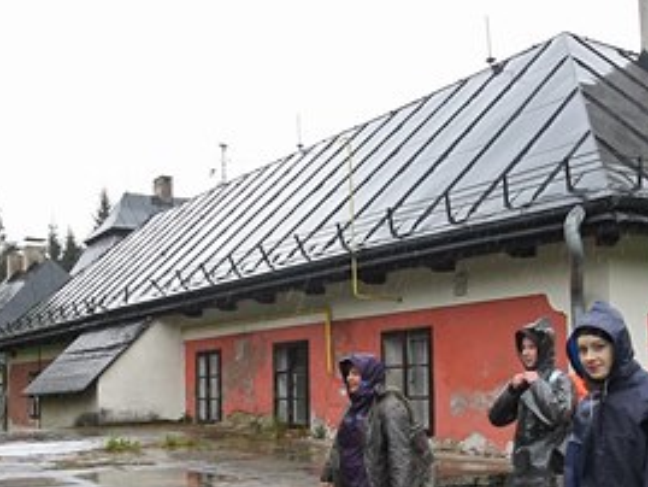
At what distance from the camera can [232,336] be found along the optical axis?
16.5m

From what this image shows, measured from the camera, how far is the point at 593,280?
9958 mm

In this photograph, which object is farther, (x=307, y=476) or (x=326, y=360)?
(x=326, y=360)

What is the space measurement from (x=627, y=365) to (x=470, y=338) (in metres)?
7.66

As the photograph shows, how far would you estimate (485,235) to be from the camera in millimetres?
10383

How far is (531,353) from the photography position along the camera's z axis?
5.87 meters

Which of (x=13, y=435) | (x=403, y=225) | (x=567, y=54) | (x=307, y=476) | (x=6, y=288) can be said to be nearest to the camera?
(x=307, y=476)

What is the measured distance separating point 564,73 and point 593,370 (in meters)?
10.9

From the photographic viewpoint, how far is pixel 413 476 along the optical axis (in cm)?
574

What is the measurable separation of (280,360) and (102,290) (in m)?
8.97

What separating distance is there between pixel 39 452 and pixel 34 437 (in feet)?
10.8

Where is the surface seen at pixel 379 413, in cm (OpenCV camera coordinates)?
(33, 100, 591)

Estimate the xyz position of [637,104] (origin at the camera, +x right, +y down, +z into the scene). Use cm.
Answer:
(405, -179, 1313)

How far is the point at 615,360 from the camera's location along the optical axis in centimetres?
374

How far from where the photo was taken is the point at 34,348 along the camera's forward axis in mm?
24667

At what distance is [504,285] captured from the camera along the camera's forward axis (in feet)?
36.2

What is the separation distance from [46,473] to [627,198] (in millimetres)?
6415

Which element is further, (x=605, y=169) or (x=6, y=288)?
(x=6, y=288)

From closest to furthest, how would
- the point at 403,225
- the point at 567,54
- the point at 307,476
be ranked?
the point at 307,476, the point at 403,225, the point at 567,54

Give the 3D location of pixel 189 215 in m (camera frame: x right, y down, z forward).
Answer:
(-3.30, -0.66, 25.21)

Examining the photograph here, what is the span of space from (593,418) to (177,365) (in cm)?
1479

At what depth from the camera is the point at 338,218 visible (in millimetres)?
14855
